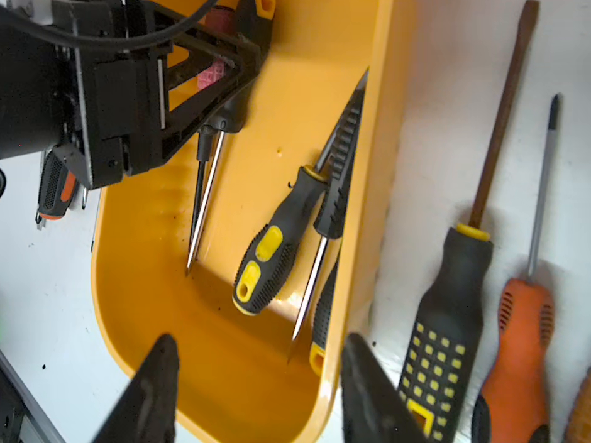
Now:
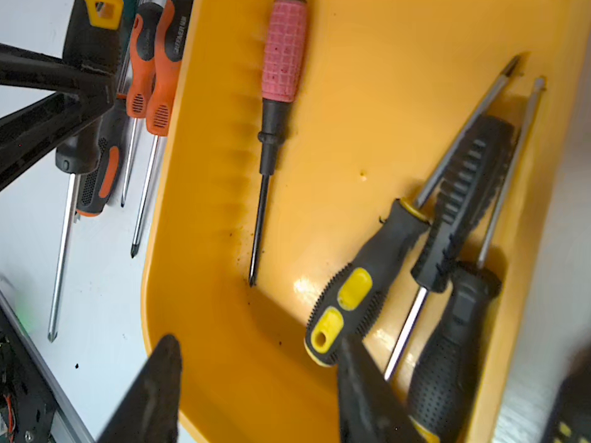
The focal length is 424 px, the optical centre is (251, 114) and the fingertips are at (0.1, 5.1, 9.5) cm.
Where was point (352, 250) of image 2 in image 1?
[269, 214]
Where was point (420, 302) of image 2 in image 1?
[322, 249]
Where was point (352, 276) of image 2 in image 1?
[267, 233]
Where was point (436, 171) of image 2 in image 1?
[329, 140]
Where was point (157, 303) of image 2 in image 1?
[106, 283]
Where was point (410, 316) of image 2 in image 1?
[316, 262]
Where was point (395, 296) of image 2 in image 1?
[305, 248]
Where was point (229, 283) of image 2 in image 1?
[174, 260]
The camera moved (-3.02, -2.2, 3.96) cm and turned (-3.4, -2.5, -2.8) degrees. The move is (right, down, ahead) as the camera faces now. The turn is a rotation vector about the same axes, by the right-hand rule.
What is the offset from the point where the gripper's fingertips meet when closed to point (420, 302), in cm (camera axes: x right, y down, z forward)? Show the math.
In image 1: (322, 249)
Lens distortion: small
Corrected for the turn = (322, 249) rotated by (3.4, 2.5, 2.8) degrees = (334, 226)
Shift in x = 334 - 420 = -86 px
Pixels from centre = 334 - 251 = 83 px
Depth = (focal length · move right - pixels from centre · move ahead) / shift = (424 · (-3.02) - 83 · 3.96) / (-86) = (-1280.48 - 328.68) / (-86) = -1609.16 / (-86) = 18.7 cm
Right of the camera ≈ 7.5 cm
Down from the camera ≈ 7.8 cm
Offset = (right, down, depth) - fingertips = (7.5, 7.8, 18.7) - (0.1, 5.1, 9.5) = (7.4, 2.7, 9.2) cm
Would closing now pinch that exact spot? no
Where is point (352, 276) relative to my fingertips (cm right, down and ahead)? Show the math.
In image 1: (267, 233)
Lens distortion: small
Corrected for the turn = (267, 233) rotated by (3.4, 2.5, 2.8) degrees = (280, 208)
Shift in x = 280 - 352 = -72 px
Pixels from centre = 280 - 251 = 29 px
Depth = (focal length · move right - pixels from centre · move ahead) / shift = (424 · (-3.02) - 29 · 3.96) / (-72) = (-1280.48 - 114.84) / (-72) = -1395.32 / (-72) = 19.4 cm
Right of the camera ≈ 4.6 cm
Down from the camera ≈ 6.9 cm
Offset = (right, down, depth) - fingertips = (4.6, 6.9, 19.4) - (0.1, 5.1, 9.5) = (4.5, 1.8, 9.9) cm
Would closing now pinch that exact spot? no
